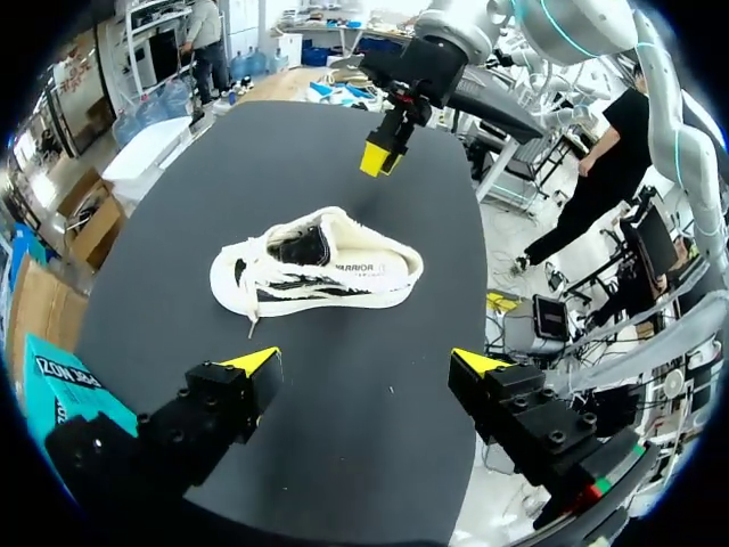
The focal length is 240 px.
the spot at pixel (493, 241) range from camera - 149.9 cm
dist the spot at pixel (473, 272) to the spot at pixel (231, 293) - 34.2 cm
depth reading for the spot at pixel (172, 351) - 22.6 cm
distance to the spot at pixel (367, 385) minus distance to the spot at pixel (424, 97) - 5.1 cm
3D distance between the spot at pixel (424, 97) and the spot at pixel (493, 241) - 152.9 cm
